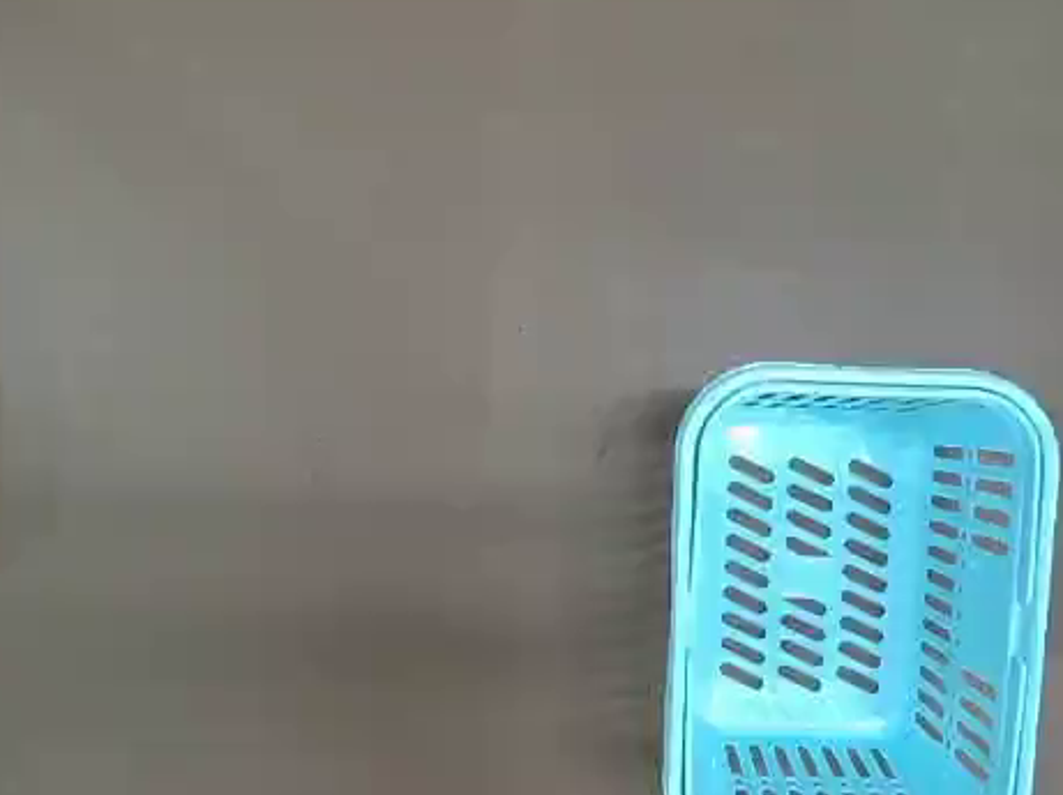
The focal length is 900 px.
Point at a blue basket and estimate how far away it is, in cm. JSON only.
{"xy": [868, 510], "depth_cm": 61.7}
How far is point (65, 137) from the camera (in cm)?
58.9
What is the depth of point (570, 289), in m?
0.601
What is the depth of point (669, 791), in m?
0.496
